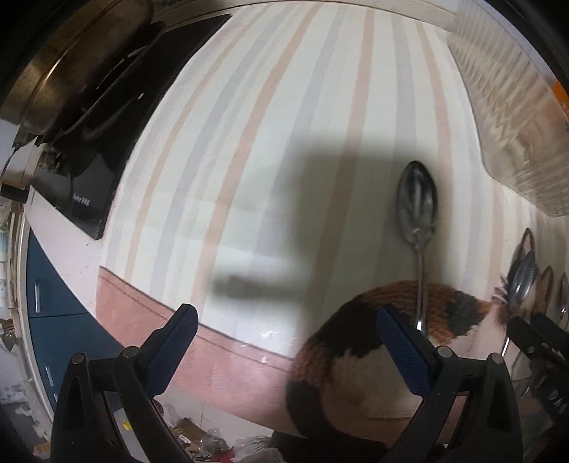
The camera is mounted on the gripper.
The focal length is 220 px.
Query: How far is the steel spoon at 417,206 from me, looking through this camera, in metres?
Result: ~0.120 m.
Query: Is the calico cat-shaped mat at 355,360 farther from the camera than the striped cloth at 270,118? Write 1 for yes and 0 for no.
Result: 0
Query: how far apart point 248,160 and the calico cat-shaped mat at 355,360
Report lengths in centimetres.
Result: ~15.5 cm.
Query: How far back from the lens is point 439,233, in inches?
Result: ~4.9 in.
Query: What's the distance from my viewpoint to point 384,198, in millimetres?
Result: ~133 mm.
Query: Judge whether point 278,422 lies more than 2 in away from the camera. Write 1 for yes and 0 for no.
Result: 1
